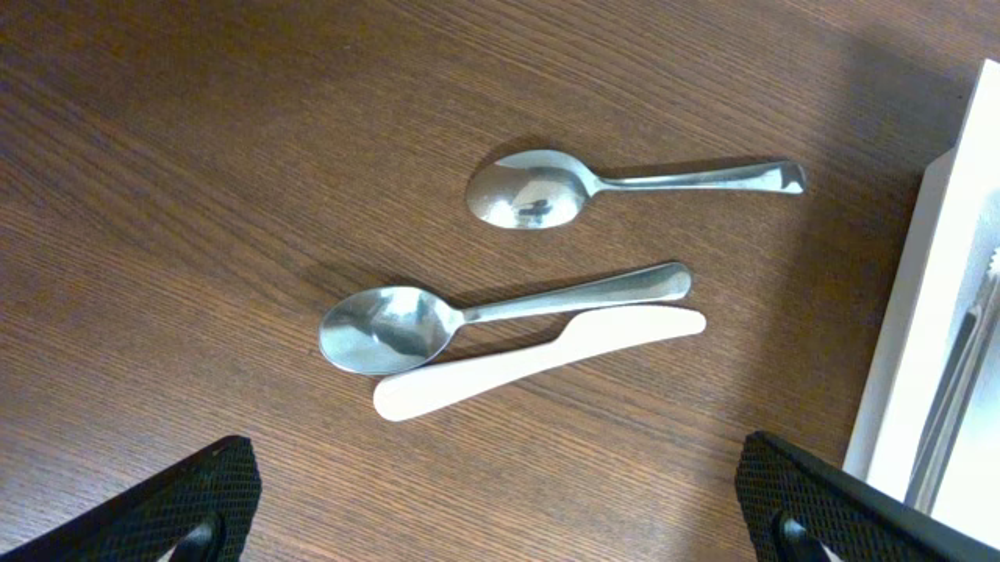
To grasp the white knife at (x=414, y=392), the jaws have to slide left.
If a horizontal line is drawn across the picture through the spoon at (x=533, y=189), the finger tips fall below it.
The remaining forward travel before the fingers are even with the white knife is 131 mm.
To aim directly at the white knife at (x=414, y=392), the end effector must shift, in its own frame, down.
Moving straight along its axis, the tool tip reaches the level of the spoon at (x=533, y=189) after 189 mm.
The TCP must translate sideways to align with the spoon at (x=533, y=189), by 16 mm to the right.
